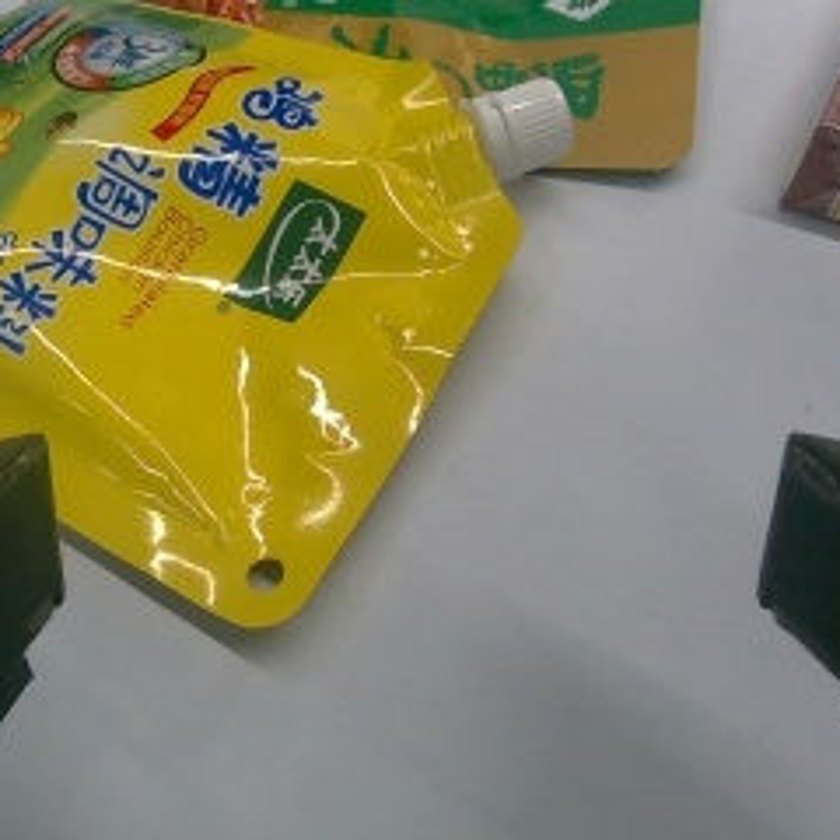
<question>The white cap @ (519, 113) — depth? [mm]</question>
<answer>182 mm</answer>
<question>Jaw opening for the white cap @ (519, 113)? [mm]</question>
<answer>24 mm</answer>
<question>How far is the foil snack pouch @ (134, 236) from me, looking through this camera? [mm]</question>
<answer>175 mm</answer>
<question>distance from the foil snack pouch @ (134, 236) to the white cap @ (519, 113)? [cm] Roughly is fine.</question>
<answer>10 cm</answer>
